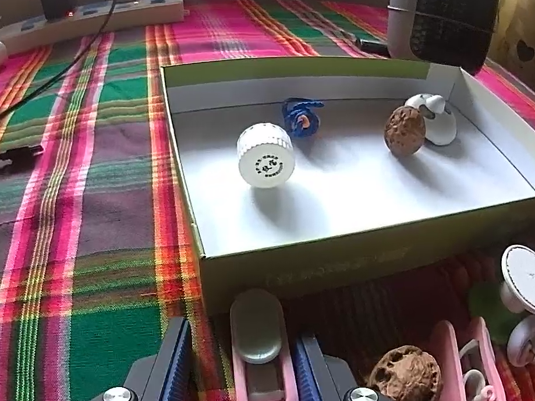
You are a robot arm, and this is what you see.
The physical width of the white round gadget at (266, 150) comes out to 26 millimeters.
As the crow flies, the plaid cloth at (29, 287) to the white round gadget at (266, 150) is 122 millimeters.
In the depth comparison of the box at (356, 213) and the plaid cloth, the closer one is the plaid cloth.
